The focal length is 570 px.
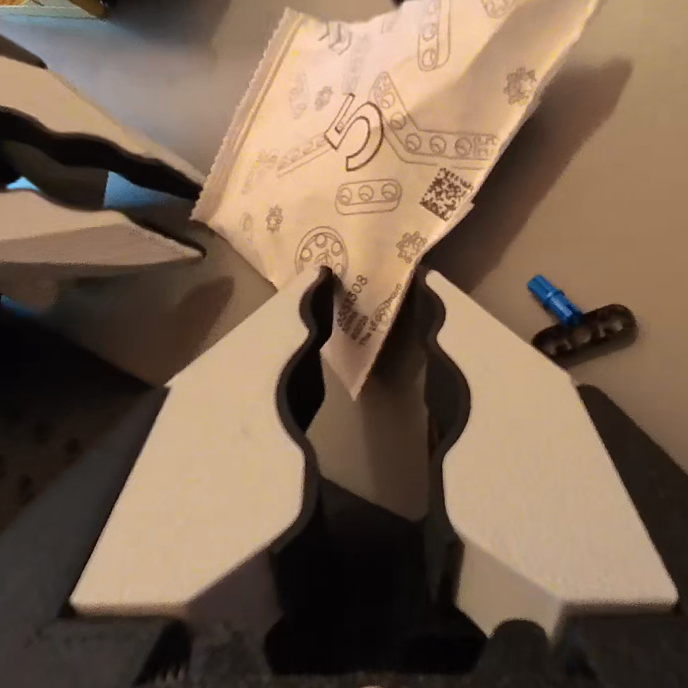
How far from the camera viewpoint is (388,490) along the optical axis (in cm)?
15.9

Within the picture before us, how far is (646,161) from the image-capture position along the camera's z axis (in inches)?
4.81

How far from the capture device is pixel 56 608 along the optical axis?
0.066m

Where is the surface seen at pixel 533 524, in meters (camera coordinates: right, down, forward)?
(0.025, 0.023, 0.071)

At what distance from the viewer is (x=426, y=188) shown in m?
0.132

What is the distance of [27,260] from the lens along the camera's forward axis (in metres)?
0.168

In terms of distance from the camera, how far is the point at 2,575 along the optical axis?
0.228ft

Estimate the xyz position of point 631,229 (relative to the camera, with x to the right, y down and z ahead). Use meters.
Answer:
(0.066, -0.026, 0.124)

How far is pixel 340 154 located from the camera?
144 mm

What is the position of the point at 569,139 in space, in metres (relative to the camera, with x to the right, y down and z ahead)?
(0.055, -0.049, 0.132)

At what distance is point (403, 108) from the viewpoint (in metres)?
0.129

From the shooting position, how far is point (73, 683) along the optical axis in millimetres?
59
